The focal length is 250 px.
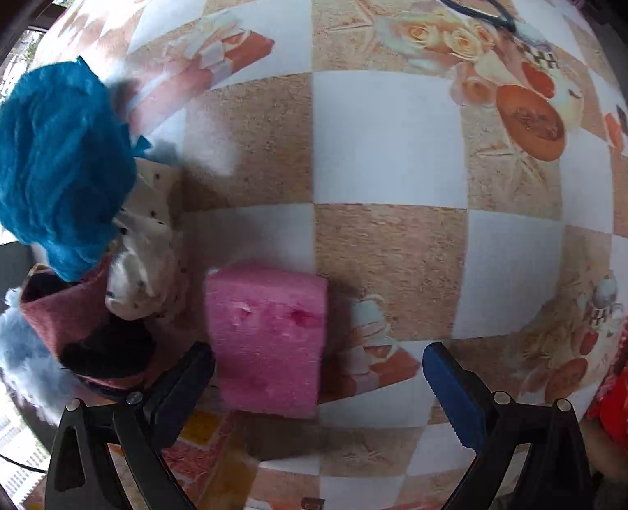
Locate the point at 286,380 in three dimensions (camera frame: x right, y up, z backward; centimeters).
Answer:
(-1.1, -5.2, -9.6)

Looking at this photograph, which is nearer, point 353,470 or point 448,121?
point 448,121

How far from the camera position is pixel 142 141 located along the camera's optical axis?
0.095 m

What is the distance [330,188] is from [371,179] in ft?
0.056

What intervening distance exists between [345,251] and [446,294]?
0.162ft

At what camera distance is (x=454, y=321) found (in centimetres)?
10.2

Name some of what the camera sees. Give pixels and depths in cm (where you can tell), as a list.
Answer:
- pink sponge block (270, 340): 9.1 cm
- blue cloth (60, 166)

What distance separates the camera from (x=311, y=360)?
9.3 centimetres

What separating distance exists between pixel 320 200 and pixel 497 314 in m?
0.101

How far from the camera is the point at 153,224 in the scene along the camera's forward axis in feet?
0.217

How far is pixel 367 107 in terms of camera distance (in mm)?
92

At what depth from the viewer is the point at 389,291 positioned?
0.341ft

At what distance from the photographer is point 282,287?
8.9 centimetres

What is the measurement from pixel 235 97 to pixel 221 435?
16.1cm

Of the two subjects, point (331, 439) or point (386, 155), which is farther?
point (331, 439)

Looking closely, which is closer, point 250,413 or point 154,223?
point 154,223

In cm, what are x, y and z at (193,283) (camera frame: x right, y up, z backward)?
(-6.0, -1.3, -11.6)

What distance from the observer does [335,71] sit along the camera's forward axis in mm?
90
